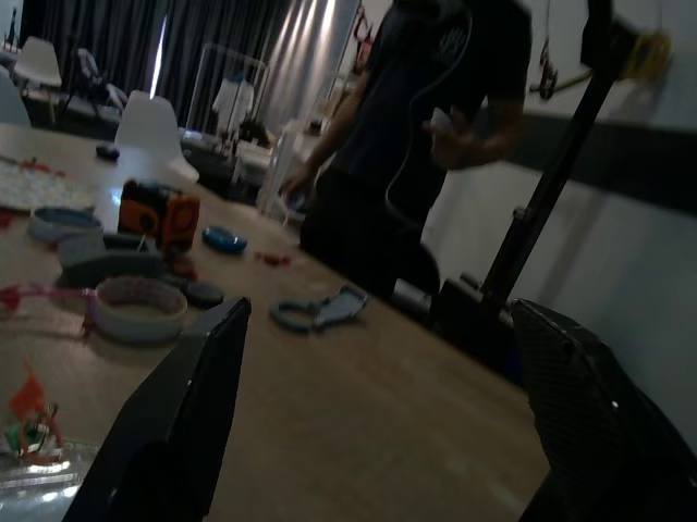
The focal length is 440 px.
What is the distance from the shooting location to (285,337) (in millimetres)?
471

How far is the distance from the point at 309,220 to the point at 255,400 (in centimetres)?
69.0

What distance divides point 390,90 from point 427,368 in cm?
65.3

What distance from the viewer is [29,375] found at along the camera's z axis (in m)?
0.285

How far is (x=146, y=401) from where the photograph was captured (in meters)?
0.070

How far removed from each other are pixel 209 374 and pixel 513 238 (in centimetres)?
95.5

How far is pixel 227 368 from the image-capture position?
91 mm

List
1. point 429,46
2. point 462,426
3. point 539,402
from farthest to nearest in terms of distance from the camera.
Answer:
point 429,46, point 462,426, point 539,402

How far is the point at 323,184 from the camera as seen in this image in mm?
1005

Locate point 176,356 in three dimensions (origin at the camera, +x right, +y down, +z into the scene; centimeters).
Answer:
(-3.1, 1.7, 7.9)

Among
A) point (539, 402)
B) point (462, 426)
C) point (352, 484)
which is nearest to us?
point (539, 402)

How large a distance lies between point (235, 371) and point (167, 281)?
0.388 meters

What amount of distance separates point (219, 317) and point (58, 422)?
0.233 meters

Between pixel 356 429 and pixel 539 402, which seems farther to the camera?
pixel 356 429

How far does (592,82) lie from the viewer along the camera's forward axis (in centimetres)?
91.9

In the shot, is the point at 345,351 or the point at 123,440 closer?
the point at 123,440

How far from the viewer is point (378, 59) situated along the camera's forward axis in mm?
980

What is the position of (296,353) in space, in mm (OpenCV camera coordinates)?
(-53, 92, 447)

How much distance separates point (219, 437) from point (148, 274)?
0.398 metres

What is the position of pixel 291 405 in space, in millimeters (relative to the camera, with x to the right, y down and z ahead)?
(-47, 117, 361)

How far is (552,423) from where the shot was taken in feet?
0.283

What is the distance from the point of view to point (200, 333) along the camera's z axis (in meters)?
0.085
